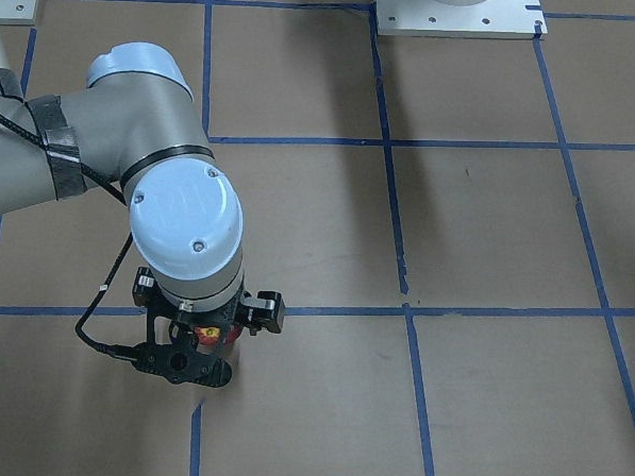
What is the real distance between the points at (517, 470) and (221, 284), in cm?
42.2
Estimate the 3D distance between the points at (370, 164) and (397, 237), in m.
0.111
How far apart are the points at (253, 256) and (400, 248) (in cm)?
18.0
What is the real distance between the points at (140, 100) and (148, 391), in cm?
37.6
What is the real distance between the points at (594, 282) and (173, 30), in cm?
64.7
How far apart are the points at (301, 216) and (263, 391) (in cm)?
22.5
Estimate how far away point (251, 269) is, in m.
0.883
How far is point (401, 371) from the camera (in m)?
0.828
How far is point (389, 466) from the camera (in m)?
0.777
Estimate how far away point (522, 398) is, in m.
0.821
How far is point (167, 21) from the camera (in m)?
1.069
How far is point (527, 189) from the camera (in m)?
0.954
